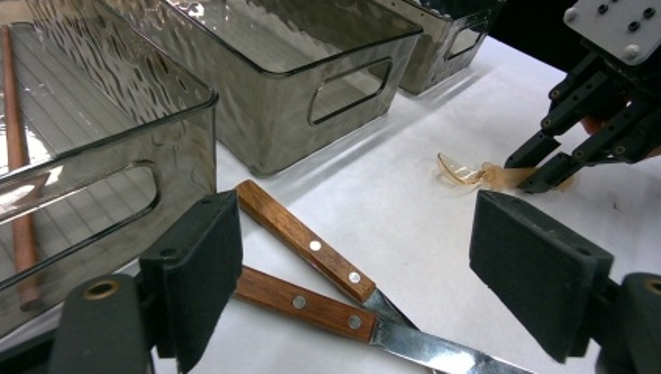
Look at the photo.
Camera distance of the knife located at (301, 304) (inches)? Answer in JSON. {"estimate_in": 6.2}
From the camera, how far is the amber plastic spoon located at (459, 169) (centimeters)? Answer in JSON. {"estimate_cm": 27.3}
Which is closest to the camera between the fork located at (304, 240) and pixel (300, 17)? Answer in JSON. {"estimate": "fork located at (304, 240)"}
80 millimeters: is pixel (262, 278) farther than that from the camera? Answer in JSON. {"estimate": true}
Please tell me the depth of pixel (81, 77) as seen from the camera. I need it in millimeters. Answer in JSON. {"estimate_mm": 247}
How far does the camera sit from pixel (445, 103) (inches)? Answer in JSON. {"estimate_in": 13.4}
